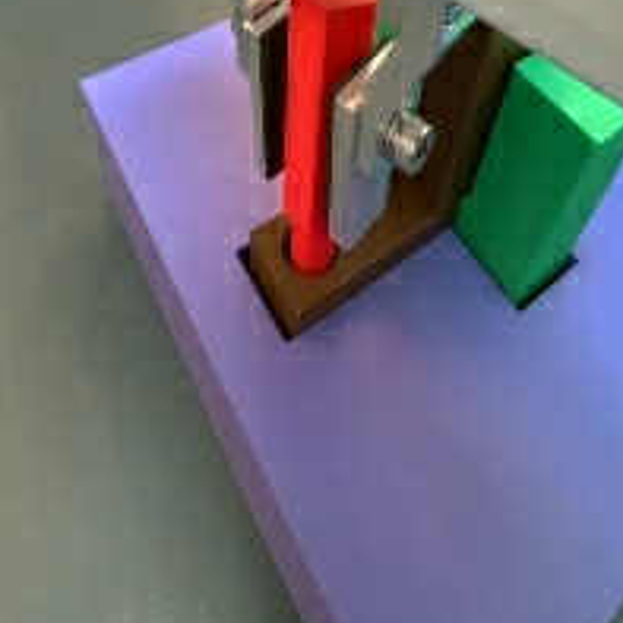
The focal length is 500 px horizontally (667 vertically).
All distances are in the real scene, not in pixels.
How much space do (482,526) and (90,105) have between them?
19.2 cm

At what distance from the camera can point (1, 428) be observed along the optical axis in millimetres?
195

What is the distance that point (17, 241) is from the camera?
0.768 feet

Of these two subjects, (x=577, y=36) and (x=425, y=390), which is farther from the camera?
(x=425, y=390)

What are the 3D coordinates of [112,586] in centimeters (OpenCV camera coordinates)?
(-7.1, 7.4, 17.5)

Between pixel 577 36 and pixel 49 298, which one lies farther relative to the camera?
pixel 49 298

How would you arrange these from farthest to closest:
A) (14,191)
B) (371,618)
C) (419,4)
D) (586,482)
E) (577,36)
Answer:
1. (14,191)
2. (586,482)
3. (371,618)
4. (419,4)
5. (577,36)

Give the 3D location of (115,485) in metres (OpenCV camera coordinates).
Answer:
(-0.076, 0.051, 0.190)

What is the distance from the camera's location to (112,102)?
20.3 cm

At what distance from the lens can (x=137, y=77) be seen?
21.1cm

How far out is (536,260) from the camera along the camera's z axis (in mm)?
163

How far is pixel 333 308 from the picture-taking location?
0.167 metres

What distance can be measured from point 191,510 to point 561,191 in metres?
0.152

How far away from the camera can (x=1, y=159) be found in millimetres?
256

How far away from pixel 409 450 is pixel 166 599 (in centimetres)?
9.6

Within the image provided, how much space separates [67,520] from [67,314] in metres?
0.071

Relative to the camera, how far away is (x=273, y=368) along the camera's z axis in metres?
0.157

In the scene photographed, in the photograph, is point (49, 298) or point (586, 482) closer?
point (586, 482)

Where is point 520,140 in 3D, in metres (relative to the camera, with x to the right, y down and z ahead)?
(0.064, -0.039, 0.152)

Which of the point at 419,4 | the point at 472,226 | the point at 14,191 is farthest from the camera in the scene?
the point at 14,191

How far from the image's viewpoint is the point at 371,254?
16.8cm

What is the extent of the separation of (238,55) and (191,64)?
0.285 ft

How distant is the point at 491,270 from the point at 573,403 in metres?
0.042
